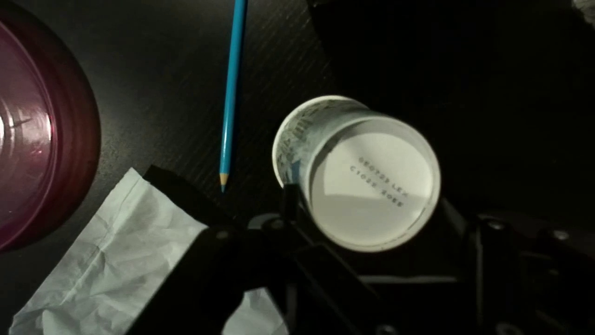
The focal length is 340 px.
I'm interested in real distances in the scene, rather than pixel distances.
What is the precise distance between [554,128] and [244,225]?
0.826 ft

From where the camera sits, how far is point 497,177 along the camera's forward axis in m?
0.27

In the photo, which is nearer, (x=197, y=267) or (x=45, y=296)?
(x=197, y=267)

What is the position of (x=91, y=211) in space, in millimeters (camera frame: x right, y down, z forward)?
(-154, 31, 252)

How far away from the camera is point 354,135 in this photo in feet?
0.49

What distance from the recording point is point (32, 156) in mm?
239

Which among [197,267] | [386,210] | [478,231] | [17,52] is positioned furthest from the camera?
[17,52]

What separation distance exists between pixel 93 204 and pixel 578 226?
0.38 m

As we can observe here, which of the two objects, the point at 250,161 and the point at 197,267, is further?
the point at 250,161

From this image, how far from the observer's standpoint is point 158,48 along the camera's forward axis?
9.33 inches

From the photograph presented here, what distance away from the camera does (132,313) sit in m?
0.25

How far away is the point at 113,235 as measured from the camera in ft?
0.79

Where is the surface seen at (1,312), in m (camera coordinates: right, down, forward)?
(-0.227, 0.109, 0.260)

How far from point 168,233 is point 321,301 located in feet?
0.65

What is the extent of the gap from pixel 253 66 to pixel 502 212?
22.3 cm

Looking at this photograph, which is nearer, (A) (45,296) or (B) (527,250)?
(B) (527,250)

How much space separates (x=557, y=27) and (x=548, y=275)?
0.23 meters

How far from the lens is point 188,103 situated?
0.24 metres

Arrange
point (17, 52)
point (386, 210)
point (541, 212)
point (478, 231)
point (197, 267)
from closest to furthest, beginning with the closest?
1. point (197, 267)
2. point (478, 231)
3. point (386, 210)
4. point (17, 52)
5. point (541, 212)

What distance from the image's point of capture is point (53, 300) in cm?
23.2

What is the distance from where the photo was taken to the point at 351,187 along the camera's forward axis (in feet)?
0.50

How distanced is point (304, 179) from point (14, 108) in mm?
218

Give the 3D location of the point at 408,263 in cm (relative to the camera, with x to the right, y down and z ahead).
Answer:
(8.8, 7.6, 27.6)
